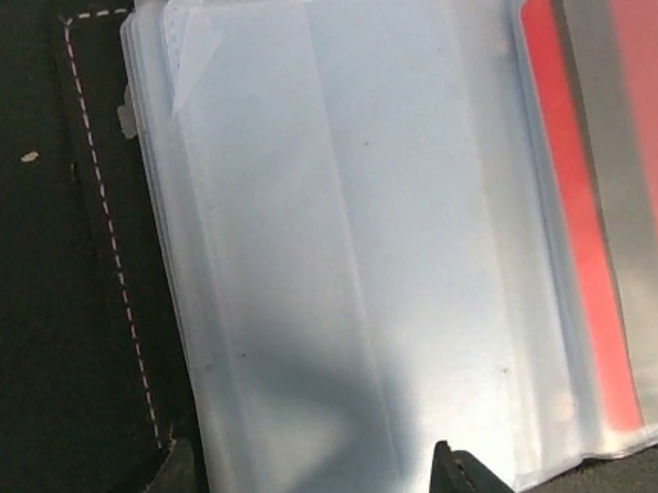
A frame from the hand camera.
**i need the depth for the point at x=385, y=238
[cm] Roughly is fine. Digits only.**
11

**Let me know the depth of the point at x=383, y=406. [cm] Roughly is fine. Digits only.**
11

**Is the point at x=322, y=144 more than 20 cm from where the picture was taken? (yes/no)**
No

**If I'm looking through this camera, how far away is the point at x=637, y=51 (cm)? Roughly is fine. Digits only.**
12

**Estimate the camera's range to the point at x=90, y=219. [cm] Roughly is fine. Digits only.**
10

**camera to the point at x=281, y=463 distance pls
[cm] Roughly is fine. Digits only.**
10

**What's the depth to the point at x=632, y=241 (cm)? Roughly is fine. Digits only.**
12

